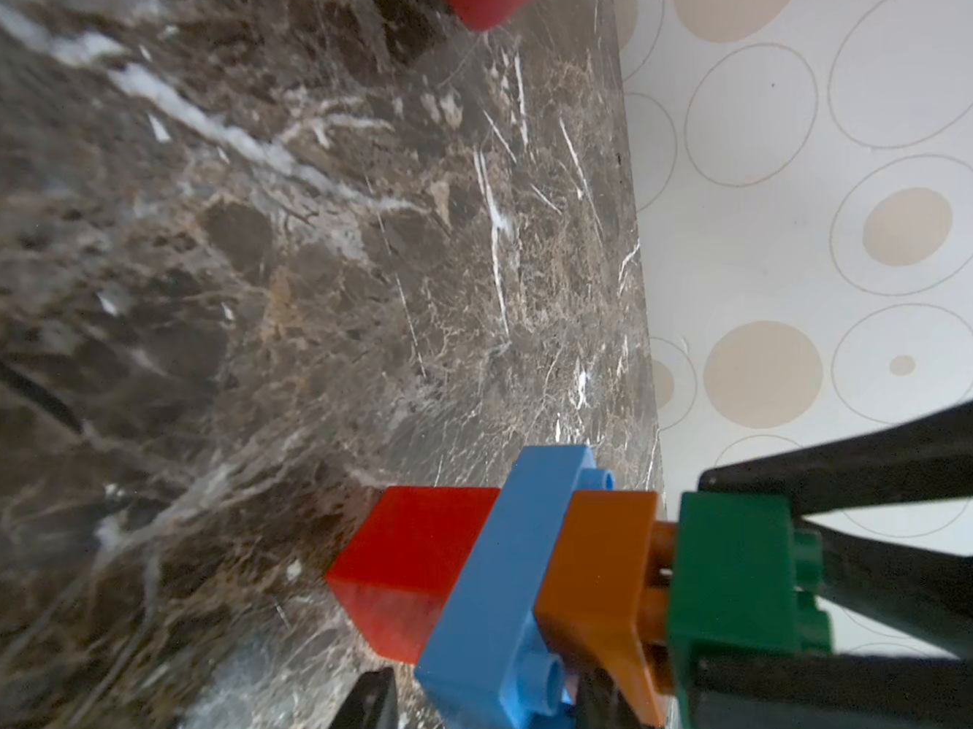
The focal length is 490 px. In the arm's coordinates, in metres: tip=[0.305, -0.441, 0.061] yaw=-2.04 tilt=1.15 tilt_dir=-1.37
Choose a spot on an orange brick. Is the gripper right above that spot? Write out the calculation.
Orange brick: at (603, 579)
Going straight down, the gripper lands at: (481, 695)
Gap right in the image ≈ 0.007 m
Gap up in the image ≈ 0.022 m
Image right, in the arm's axes = (cos(yaw), sin(yaw)) = (cos(-2.04), sin(-2.04)) = (-0.452, -0.892)
Image up, in the arm's axes = (-sin(yaw), cos(yaw)) = (0.892, -0.452)
Move = gap right × image right + gap up × image up = 0.007 × (-0.452, -0.892) + 0.022 × (0.892, -0.452) = (0.016, -0.016) m
New position = tip + move = (0.305, -0.441) + (0.016, -0.016) = (0.321, -0.457) m
Length of the move = √(0.016² + (-0.016)²) = 0.023 m
Lined up (within 0.02 m)? 0.023 ≥ 0.02, so no
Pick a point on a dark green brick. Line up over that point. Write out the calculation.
Dark green brick: at (735, 579)
Going straight down, the gripper lands at: (481, 695)
Gap right in the image ≈ 0.008 m
Gap up in the image ≈ 0.023 m
Image right, in the arm's axes = (cos(yaw), sin(yaw)) = (cos(-2.04), sin(-2.04)) = (-0.452, -0.892)
Image up, in the arm's axes = (-sin(yaw), cos(yaw)) = (0.892, -0.452)
Move = gap right × image right + gap up × image up = 0.008 × (-0.452, -0.892) + 0.023 × (0.892, -0.452) = (0.017, -0.018) m
New position = tip + move = (0.305, -0.441) + (0.017, -0.018) = (0.322, -0.459) m
Length of the move = √(0.017² + (-0.018)²) = 0.025 m
Already lined up (within 0.02 m)? 0.025 ≥ 0.02, so no
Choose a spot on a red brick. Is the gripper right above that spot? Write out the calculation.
Red brick: at (410, 565)
Going straight down, the gripper lands at: (481, 695)
Gap right in the image ≈ 0.007 m (measured in the arm's xy plane; from this camera angle, the point appears left of the landing spot)
Gap up in the image ≈ 0.021 m
Image right, in the arm's axes = (cos(yaw), sin(yaw)) = (cos(-2.04), sin(-2.04)) = (-0.452, -0.892)
Image up, in the arm's axes = (-sin(yaw), cos(yaw)) = (0.892, -0.452)
Move = gap right × image right + gap up × image up = 0.007 × (-0.452, -0.892) + 0.021 × (0.892, -0.452) = (0.016, -0.016) m
New position = tip + move = (0.305, -0.441) + (0.016, -0.016) = (0.321, -0.457) m
Length of the move = √(0.016² + (-0.016)²) = 0.023 m
Lined up (within 0.02 m)? 0.023 ≥ 0.02, so no
